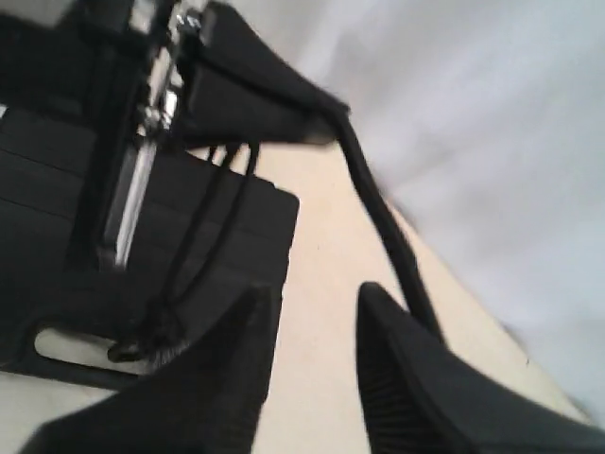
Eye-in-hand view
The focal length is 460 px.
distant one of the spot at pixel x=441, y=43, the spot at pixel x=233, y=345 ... The spot at pixel x=441, y=43.
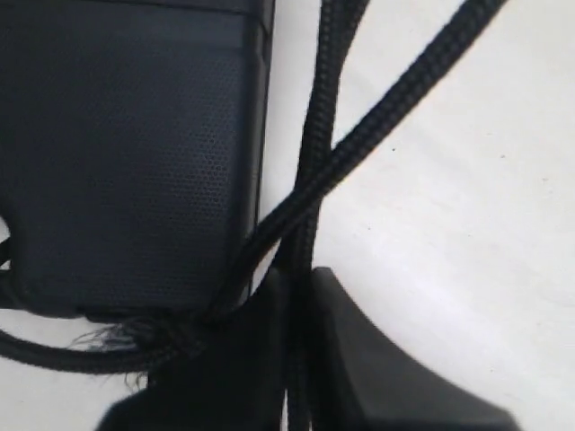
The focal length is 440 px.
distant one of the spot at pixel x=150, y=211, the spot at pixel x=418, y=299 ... The spot at pixel x=418, y=299.
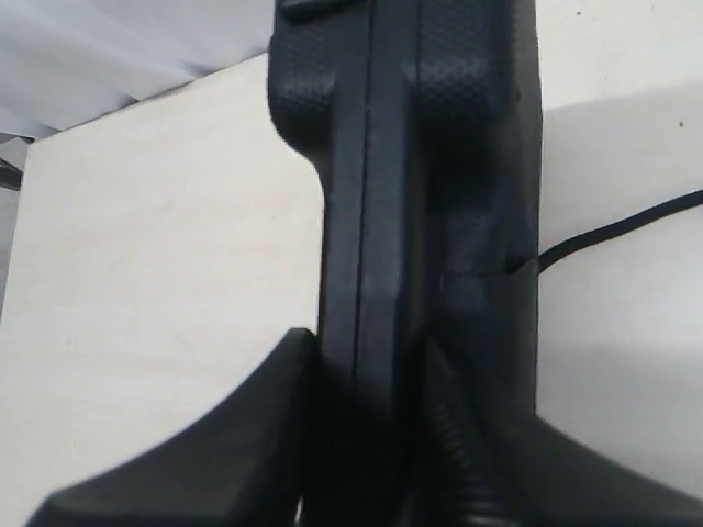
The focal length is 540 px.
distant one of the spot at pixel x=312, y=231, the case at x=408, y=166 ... The spot at pixel x=312, y=231.
